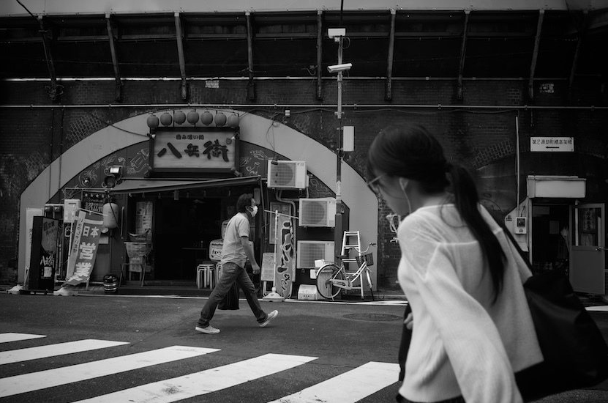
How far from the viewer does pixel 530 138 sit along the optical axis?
15.6 meters

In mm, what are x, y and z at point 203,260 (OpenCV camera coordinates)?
(-3210, 1885, 16625)

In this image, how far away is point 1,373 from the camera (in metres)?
5.35

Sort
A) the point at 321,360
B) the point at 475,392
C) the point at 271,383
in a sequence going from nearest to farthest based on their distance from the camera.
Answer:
the point at 475,392, the point at 271,383, the point at 321,360

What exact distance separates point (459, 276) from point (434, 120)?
14824mm

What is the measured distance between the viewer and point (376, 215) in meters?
15.5

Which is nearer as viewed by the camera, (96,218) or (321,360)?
(321,360)

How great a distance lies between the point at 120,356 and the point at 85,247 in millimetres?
9072

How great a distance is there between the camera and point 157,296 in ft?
45.6

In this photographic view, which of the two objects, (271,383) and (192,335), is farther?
(192,335)

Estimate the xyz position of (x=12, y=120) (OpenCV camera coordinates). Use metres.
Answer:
(-9.19, -2.55, 16.23)

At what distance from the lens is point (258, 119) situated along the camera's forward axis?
52.3 feet

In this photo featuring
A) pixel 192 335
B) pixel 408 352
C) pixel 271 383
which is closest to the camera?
pixel 408 352

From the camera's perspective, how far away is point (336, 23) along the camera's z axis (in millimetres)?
15298

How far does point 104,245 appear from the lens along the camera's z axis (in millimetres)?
15585

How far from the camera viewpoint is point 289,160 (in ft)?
50.8

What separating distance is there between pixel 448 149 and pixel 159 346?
36.5 feet

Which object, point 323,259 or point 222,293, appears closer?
point 222,293

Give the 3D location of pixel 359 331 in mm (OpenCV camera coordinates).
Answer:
(892, 2090, 8436)

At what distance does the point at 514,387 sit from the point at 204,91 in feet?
51.7

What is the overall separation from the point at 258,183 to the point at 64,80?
7.13 metres

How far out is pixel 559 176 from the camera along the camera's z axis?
50.4 feet

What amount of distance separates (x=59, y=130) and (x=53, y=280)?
4973mm
